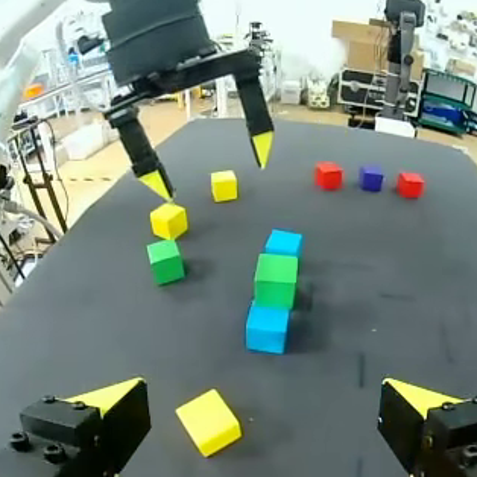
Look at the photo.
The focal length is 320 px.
Is the green cube located at 277,271's width bigger than 5 cm? Reply YES or NO. NO
Edge to edge, how wide is the blue cube located at 268,324 (centimetres)? Tell me briefly. Probably around 3.0 cm.
Find the distance between the blue cube located at 268,324 and the camera. (Unit: centimetres) Tell me briefly. Depth: 23.8 cm.
